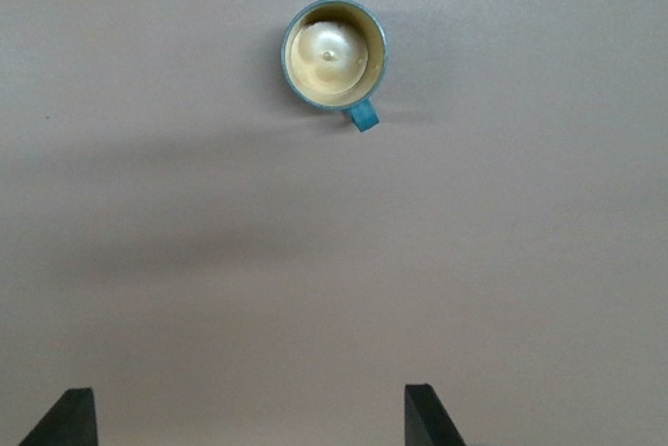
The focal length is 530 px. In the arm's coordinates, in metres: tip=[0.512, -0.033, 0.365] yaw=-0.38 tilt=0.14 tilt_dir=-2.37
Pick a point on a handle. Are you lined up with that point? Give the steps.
Handle: at (363, 114)
Spot straight below the gripper: (294, 170)
Offset right in the image: about 0.064 m
Offset up in the image: about 0.057 m
Image right, in the arm's axes = (cos(yaw), sin(yaw)) = (cos(-0.38), sin(-0.38)) = (0.929, -0.371)
Image up, in the arm's axes = (-sin(yaw), cos(yaw)) = (0.371, 0.929)
Move = offset right * image right + offset up * image up = 0.064 * (0.929, -0.371) + 0.057 * (0.371, 0.929) = (0.081, 0.029) m
Goal = tip + move = (0.512, -0.033) + (0.081, 0.029) = (0.593, -0.004) m
Length of the move = sqrt(0.081^2 + 0.029^2) = 0.086 m
Lined up (within 0.02 m)? 0.086 >= 0.02, so no
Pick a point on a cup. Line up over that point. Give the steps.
Cup: at (333, 50)
Spot straight below the gripper: (294, 170)
Offset right in the image: about 0.038 m
Offset up in the image: about 0.113 m
Image right, in the arm's axes = (cos(yaw), sin(yaw)) = (cos(-0.38), sin(-0.38)) = (0.929, -0.371)
Image up, in the arm's axes = (-sin(yaw), cos(yaw)) = (0.371, 0.929)
Move = offset right * image right + offset up * image up = 0.038 * (0.929, -0.371) + 0.113 * (0.371, 0.929) = (0.077, 0.091) m
Goal = tip + move = (0.512, -0.033) + (0.077, 0.091) = (0.589, 0.058) m
Length of the move = sqrt(0.077^2 + 0.091^2) = 0.119 m
Already lined up (within 0.02 m)? 0.119 >= 0.02, so no
